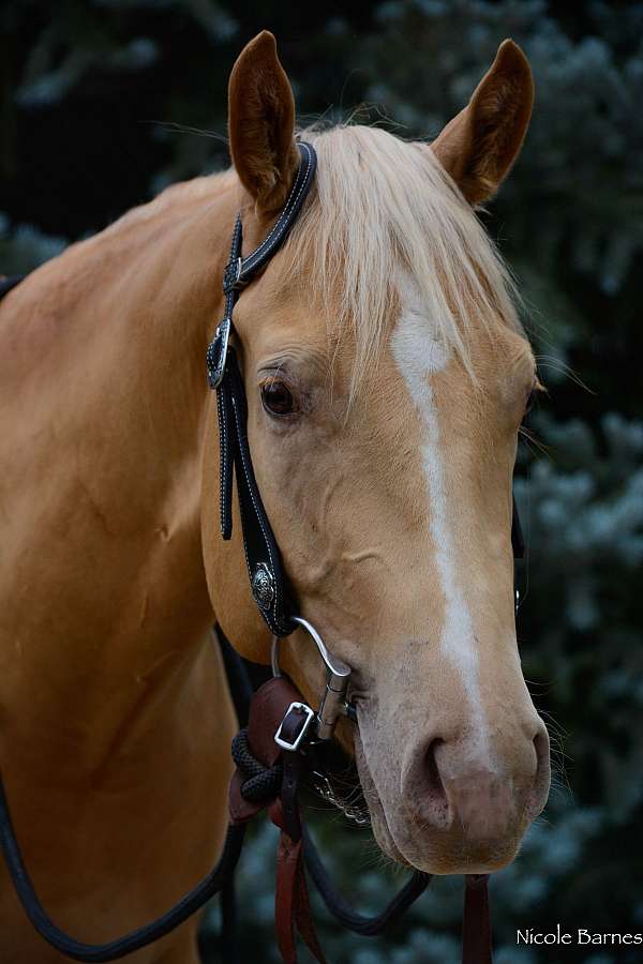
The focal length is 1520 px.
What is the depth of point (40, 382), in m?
1.45
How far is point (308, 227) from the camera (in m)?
1.23
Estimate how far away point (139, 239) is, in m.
1.44
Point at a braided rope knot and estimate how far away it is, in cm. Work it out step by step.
Position in the image: (255, 772)
Edge pixels: (236, 736), (270, 799)
Span in pixels = sqrt((270 - 236)**2 + (799 - 736)**2) = 72 px
Physical span ~ 6.0 cm
Depth = focal length * physical span / span in pixels = 1520 * 6.0 / 72 = 126.7 cm
